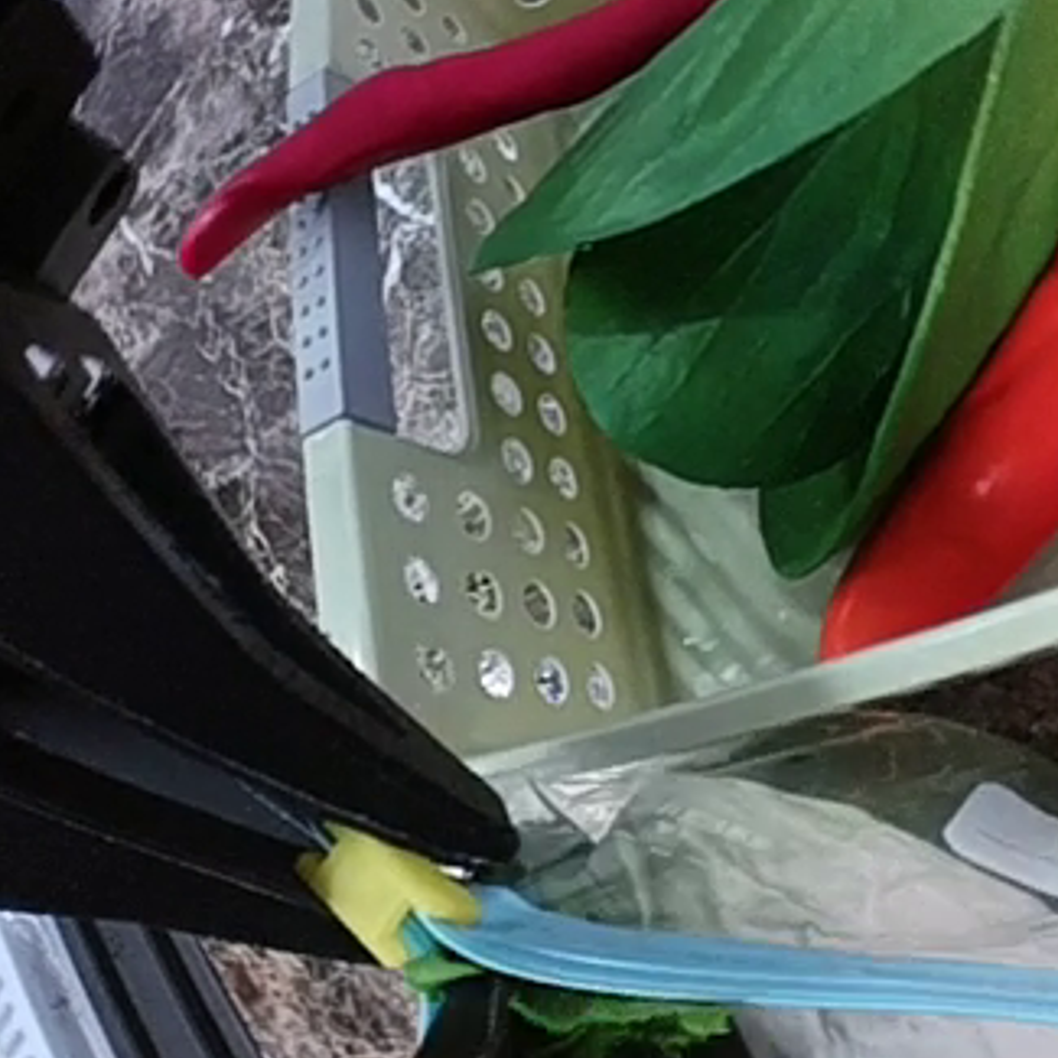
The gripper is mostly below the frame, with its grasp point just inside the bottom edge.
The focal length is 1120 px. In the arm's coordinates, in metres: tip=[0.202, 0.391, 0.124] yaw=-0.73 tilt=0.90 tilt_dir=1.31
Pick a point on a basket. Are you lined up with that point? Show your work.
Basket: pixel (558, 603)
Where the gripper would land, going straight down: (584, 1010)
Error right in the picture ≈ -0.056 m
Error up in the picture ≈ 0.058 m
Picture right, in the arm's axes = (cos(yaw), sin(yaw)) = (cos(-0.73), sin(-0.73)) = (0.745, -0.667)
Picture up, in the arm's axes = (-sin(yaw), cos(yaw)) = (0.667, 0.745)
Move = error right * picture right + error up * picture up = -0.056 * (0.745, -0.667) + 0.058 * (0.667, 0.745) = (-0.003, 0.081) m
New position = tip + move = (0.202, 0.391) + (-0.003, 0.081) = (0.199, 0.472) m
Distance to move = sqrt((-0.003)^2 + 0.081^2) = 0.081 m
Lined up (within 0.02 m)? 0.081 >= 0.02, so no
